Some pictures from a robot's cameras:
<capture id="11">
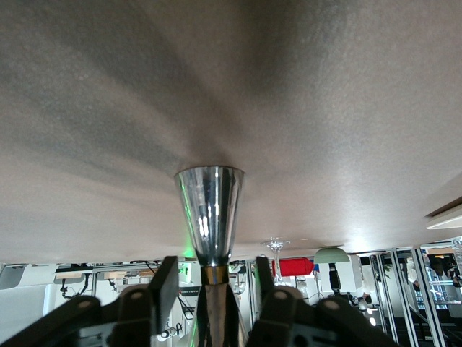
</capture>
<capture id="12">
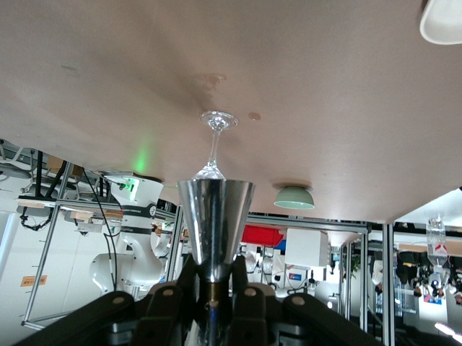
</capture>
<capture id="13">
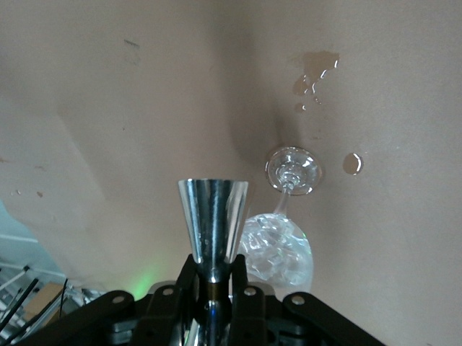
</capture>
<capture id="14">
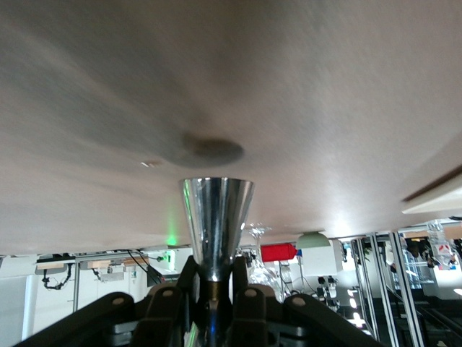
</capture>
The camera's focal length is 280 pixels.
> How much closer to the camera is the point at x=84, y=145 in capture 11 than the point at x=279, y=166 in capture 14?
6.5 cm
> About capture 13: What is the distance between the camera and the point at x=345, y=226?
36.2 cm
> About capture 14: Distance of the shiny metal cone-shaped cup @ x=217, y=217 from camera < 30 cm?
yes
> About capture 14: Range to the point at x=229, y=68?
7.7 cm
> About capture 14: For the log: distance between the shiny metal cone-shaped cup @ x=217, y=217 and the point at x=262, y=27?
8.1 cm
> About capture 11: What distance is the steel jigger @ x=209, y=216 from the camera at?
14.1 cm
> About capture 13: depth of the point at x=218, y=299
13.0 cm
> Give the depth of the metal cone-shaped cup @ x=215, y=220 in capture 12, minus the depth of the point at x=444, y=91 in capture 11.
4.0 cm
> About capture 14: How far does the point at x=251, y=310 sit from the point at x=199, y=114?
7.4 cm
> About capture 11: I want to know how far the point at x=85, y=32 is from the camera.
5.9 cm
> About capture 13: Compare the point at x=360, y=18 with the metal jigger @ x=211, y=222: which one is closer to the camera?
the metal jigger @ x=211, y=222
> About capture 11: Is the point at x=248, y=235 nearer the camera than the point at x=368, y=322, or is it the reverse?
the point at x=368, y=322
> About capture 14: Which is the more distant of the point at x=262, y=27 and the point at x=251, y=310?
the point at x=251, y=310
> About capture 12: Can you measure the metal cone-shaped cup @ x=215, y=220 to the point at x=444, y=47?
30.3 cm
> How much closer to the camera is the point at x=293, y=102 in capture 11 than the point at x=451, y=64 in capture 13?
14.3 cm
